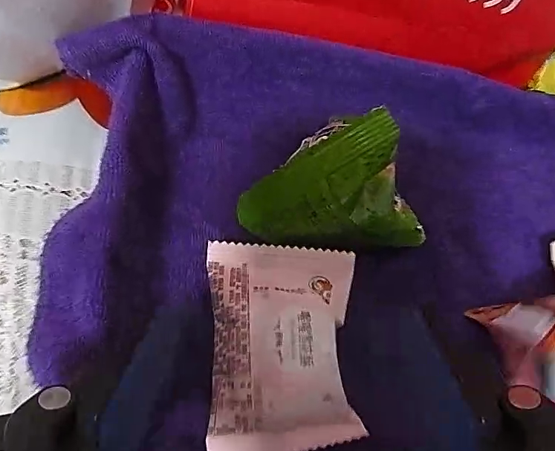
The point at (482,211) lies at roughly 23 centimeters from the camera.
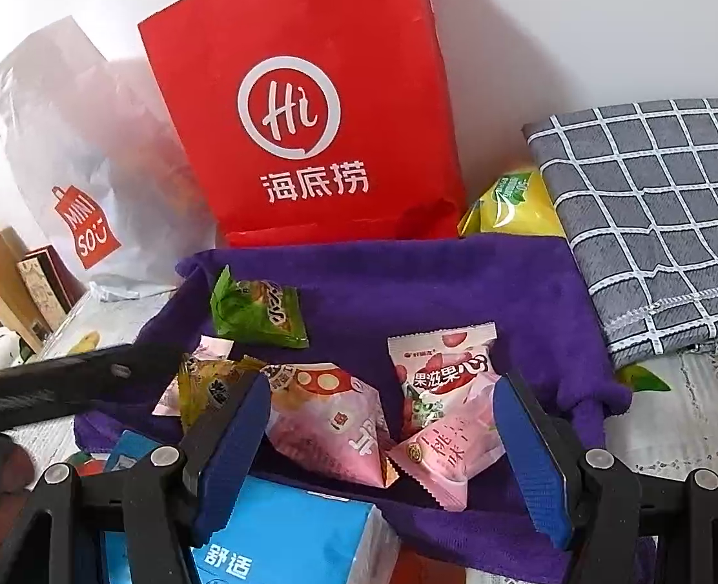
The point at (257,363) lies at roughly 21 centimeters from the camera.
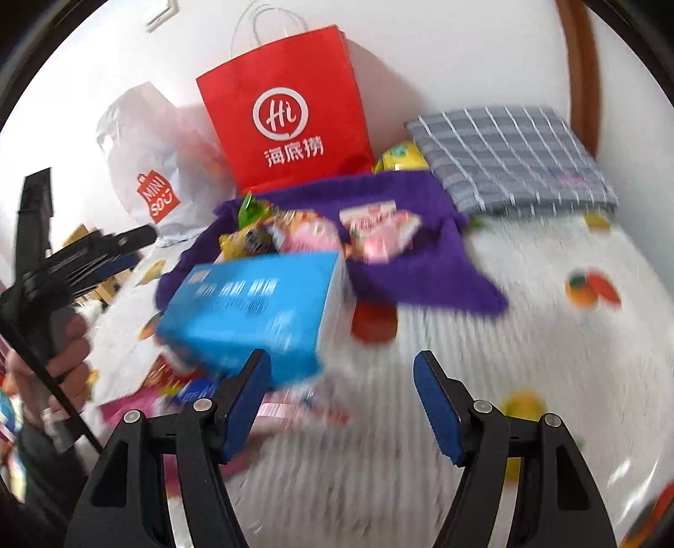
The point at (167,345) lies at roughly 18 centimeters from the camera.
